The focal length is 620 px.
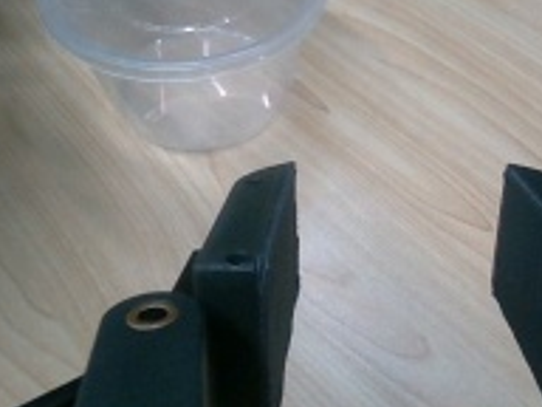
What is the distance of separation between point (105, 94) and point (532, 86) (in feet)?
0.72

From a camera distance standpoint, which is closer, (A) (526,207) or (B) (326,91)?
(A) (526,207)

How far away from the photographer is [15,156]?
0.962 ft

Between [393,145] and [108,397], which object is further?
[393,145]

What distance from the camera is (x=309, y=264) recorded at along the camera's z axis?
252mm

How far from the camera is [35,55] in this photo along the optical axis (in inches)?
13.16

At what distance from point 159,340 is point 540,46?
1.054ft

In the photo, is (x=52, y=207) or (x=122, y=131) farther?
(x=122, y=131)

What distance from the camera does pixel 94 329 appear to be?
0.24 metres

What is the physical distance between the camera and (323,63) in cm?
32.3

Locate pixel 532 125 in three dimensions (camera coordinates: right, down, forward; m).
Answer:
(0.130, -0.039, 0.292)

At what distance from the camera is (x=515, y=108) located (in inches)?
11.78

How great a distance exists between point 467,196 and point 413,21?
0.12 metres

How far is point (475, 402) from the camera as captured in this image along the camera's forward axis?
216 mm

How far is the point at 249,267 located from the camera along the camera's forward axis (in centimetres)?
7.4

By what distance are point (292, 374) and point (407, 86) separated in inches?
6.37

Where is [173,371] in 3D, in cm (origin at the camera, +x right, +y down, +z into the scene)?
(-0.9, 1.7, 6.3)

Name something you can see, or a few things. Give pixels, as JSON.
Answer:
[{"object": "clear plastic container", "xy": [182, 7]}]
